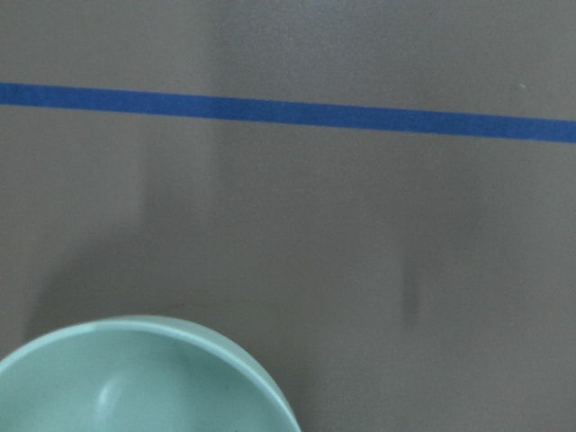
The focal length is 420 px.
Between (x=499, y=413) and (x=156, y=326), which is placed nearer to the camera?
(x=156, y=326)

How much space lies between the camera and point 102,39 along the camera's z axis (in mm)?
191

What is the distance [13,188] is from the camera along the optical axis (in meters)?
0.20

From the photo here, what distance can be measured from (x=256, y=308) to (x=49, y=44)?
15.6cm

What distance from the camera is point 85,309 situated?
0.654 ft

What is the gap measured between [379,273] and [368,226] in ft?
0.07

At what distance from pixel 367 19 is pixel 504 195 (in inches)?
4.07

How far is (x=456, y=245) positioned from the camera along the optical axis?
19.6 centimetres

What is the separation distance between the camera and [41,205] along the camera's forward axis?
19.6cm

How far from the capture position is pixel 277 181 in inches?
7.66

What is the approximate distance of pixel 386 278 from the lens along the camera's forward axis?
7.76 inches

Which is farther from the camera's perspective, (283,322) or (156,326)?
(283,322)

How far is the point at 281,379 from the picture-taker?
0.658 ft

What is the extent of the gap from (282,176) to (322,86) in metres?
0.04

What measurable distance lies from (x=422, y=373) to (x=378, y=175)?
9.8cm

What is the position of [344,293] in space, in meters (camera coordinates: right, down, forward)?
(0.027, 0.038, 0.198)

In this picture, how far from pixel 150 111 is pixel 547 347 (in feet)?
0.72

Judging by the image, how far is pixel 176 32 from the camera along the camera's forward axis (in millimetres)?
191

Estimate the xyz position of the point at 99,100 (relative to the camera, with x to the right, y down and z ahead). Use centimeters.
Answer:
(-8.8, -5.3, 19.3)

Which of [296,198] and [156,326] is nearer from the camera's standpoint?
[156,326]

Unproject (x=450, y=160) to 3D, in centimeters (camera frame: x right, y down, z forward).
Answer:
(7.6, -2.5, 19.3)
